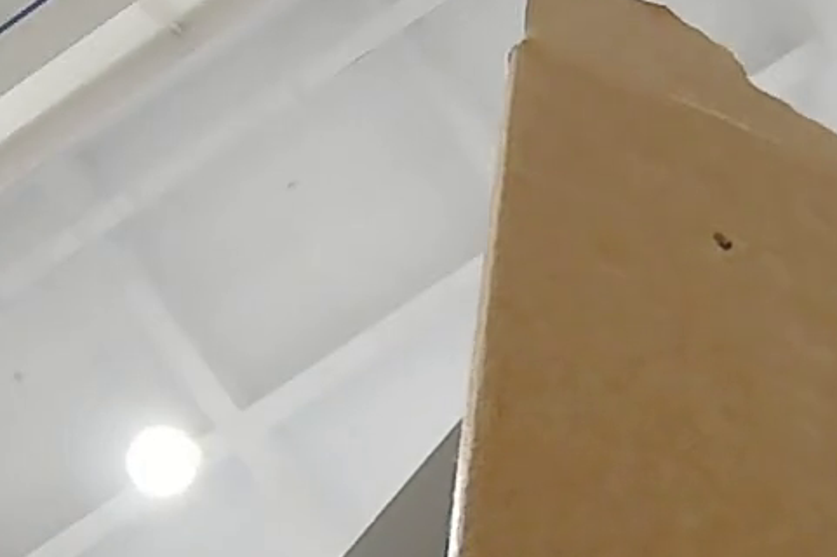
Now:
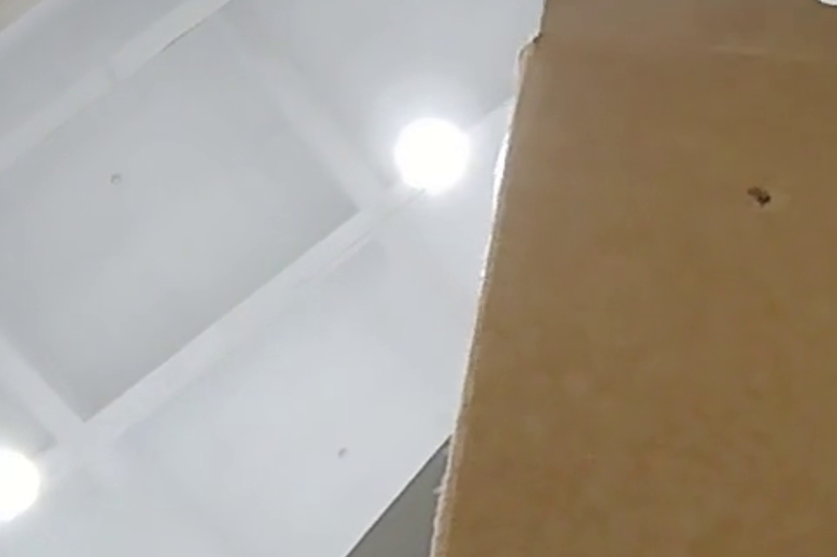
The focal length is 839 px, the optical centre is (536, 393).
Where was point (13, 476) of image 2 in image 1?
[173, 454]
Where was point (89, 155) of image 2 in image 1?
[272, 161]
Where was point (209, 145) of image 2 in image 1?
[381, 158]
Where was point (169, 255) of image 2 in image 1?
[334, 259]
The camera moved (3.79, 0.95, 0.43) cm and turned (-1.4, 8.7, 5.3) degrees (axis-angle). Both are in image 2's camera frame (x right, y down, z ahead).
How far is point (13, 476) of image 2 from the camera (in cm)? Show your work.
Match in image 1: (173, 454)
Lens distortion: small
With the camera's turn undone = (173, 454) rotated by (1.4, -8.7, -5.3) degrees = (18, 480)
Parallax in x = 18 − 13 = 5 px, too small to triangulate
Depth by eye ≈ 364.8 cm
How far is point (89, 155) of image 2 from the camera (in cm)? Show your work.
Match in image 1: (272, 161)
Lens distortion: small
With the camera's turn undone = (272, 161) rotated by (1.4, -8.7, -5.3) degrees = (98, 156)
Parallax in x = 98 − 89 = 9 px, too small to triangulate
Depth by eye ≈ 339.4 cm
